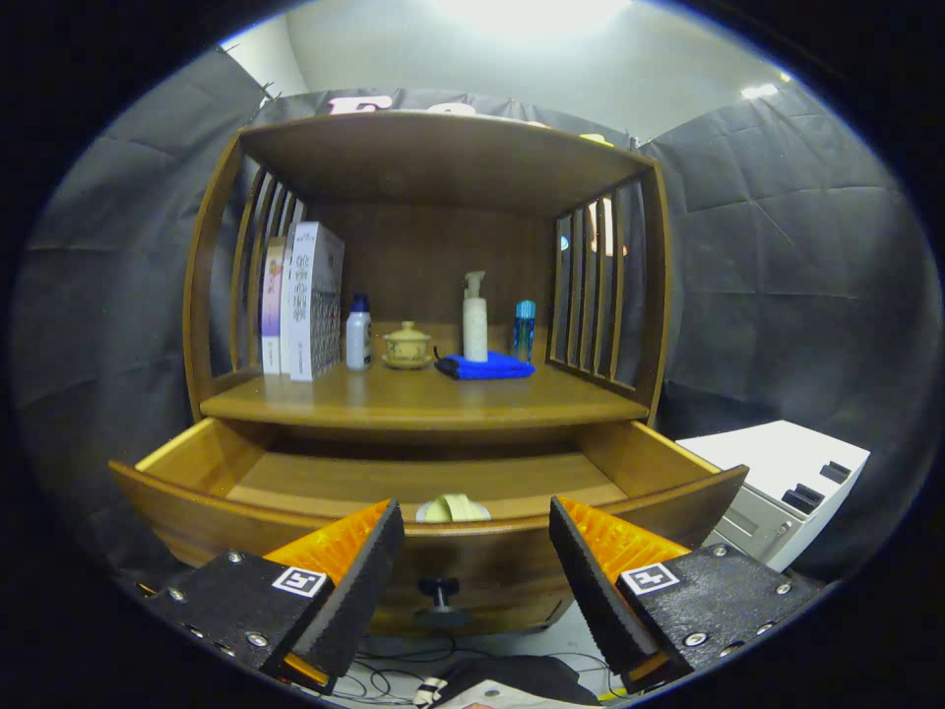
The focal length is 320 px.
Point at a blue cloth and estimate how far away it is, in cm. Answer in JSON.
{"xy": [501, 367], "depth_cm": 50.4}
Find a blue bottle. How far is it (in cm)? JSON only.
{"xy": [524, 326], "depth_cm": 57.1}
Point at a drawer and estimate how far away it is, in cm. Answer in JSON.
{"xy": [243, 485], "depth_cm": 30.0}
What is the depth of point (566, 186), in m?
0.44
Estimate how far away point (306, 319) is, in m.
0.39
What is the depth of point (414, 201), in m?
0.56
